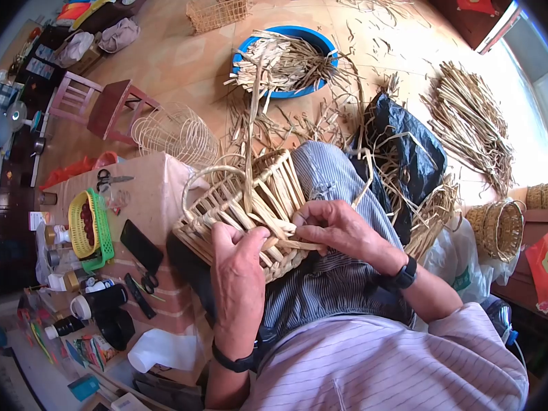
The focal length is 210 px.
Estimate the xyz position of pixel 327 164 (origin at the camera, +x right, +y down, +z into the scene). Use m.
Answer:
(0.100, -0.078, 0.382)

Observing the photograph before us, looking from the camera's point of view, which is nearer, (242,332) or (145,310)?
(242,332)

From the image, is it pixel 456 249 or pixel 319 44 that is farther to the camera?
pixel 319 44

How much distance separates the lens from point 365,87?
2.662 feet

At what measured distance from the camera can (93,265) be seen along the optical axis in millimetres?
465

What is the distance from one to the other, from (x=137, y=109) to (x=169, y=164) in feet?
2.196

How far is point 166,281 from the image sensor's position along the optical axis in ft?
1.561

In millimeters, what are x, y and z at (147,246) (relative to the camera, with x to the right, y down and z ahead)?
(-335, 107, 477)

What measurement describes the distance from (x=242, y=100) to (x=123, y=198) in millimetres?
700

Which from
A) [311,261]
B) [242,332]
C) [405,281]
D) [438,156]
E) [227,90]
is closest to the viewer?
[242,332]

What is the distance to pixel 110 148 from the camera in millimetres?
1048

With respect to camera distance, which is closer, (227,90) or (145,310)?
(145,310)

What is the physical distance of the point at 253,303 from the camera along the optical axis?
0.792 feet

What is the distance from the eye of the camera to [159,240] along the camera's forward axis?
47.1 cm

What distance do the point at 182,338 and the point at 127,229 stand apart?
14.77 inches

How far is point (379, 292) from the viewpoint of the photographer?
290 millimetres

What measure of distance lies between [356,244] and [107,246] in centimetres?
64.3

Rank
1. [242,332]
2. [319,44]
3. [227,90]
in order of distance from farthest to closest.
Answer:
[227,90] > [319,44] > [242,332]

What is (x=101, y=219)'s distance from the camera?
18.59 inches

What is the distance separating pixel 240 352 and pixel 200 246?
17.4 centimetres

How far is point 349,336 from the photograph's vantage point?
25.7 cm

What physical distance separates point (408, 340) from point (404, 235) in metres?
0.565

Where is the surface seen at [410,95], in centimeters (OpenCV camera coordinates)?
(68.3, -55.1, 77.8)
